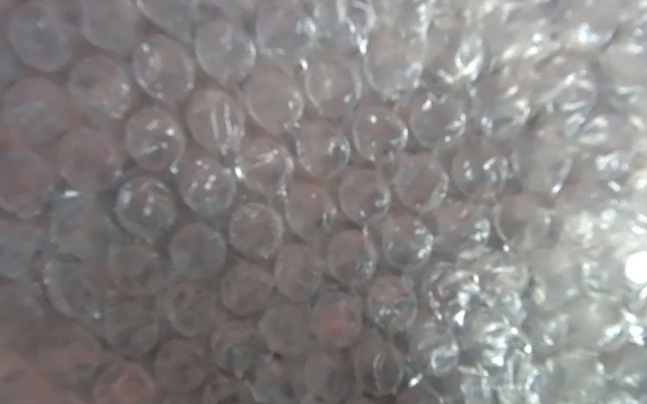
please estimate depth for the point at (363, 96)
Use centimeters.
9.6 centimeters.
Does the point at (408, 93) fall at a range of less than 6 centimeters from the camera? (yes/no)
No.
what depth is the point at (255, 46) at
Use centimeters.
9.8 centimeters.
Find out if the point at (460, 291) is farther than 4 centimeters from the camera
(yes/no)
Yes.
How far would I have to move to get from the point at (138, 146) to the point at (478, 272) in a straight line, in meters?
0.068 meters.
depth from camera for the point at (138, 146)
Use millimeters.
100 millimeters.
